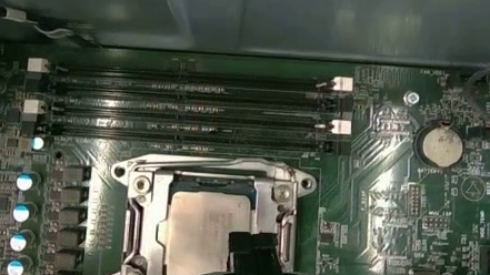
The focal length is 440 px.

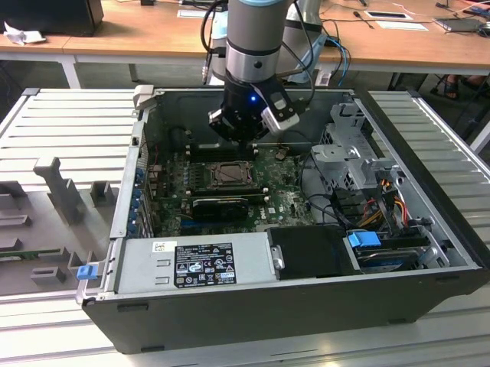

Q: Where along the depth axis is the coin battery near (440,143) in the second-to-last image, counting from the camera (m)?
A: about 0.218 meters
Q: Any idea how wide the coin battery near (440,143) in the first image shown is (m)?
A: about 0.024 meters
